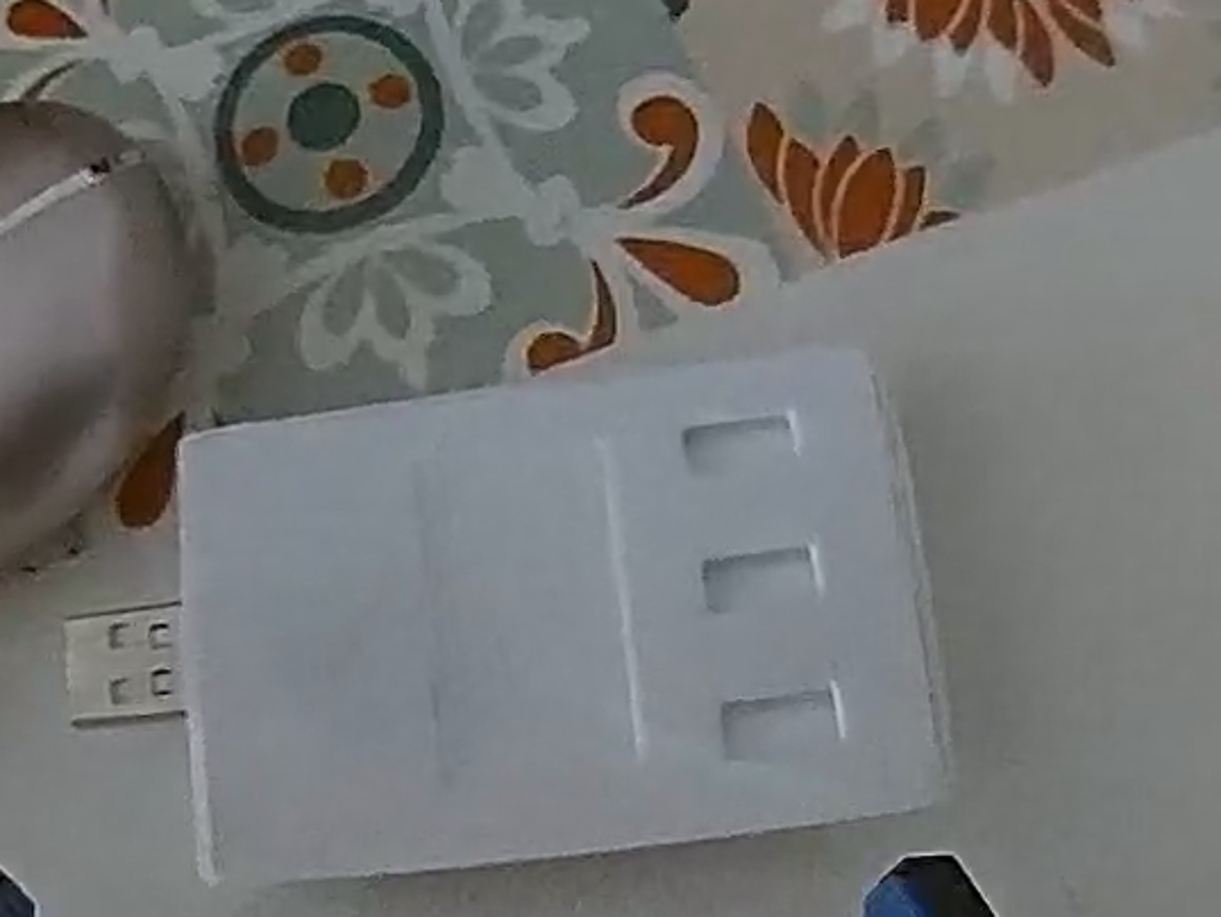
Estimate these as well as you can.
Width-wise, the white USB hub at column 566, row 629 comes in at 4.7 cm.
